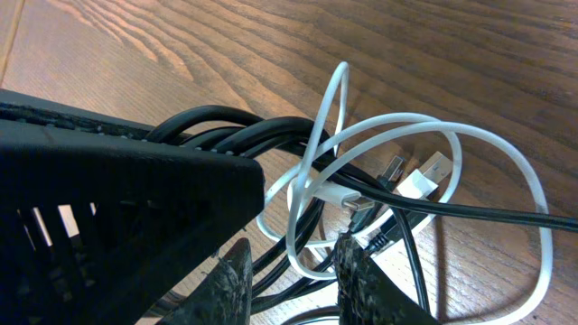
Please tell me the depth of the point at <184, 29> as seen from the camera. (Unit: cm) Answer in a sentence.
The depth is 26.0 centimetres.
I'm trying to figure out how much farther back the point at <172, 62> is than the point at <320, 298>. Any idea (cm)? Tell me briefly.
Roughly 9.7 centimetres farther from the camera.
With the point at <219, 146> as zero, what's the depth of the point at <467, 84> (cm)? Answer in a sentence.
The gap is 6.2 centimetres.
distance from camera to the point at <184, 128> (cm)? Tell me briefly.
Close to 7.7 centimetres.
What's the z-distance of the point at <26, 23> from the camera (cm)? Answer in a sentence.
Its depth is about 49.5 centimetres.
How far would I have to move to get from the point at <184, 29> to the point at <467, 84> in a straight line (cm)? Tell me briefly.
Roughly 23.0 centimetres.
